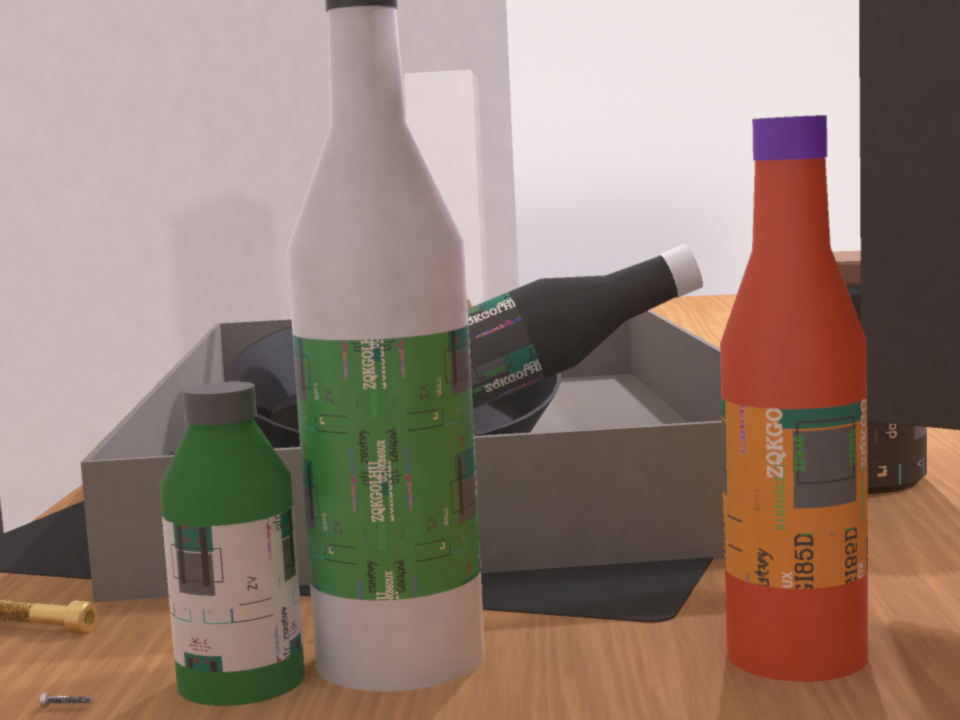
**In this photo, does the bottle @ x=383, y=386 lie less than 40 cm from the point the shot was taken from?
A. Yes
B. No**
B. No

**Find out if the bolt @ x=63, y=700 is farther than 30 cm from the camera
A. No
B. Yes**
B. Yes

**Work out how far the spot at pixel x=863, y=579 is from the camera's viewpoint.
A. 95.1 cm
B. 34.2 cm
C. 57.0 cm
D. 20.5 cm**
C. 57.0 cm

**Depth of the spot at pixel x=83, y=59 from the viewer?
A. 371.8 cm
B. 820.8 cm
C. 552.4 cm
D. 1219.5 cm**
A. 371.8 cm

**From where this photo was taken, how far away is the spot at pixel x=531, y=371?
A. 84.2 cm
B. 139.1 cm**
A. 84.2 cm

